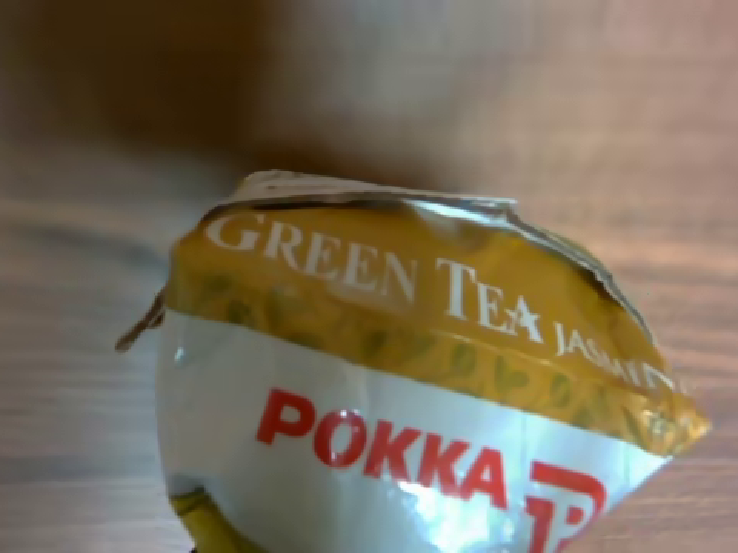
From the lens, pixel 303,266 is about 6 cm away.
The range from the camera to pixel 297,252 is 6 cm.
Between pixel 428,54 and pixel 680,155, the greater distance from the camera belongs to pixel 680,155.
